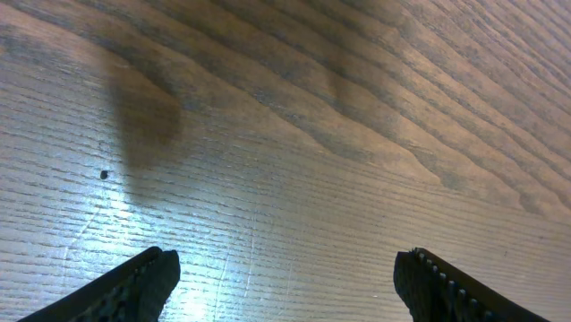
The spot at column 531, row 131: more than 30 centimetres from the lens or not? no
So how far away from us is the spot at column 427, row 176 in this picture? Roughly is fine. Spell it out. eighteen centimetres
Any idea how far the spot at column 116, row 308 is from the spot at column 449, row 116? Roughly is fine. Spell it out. eighteen centimetres
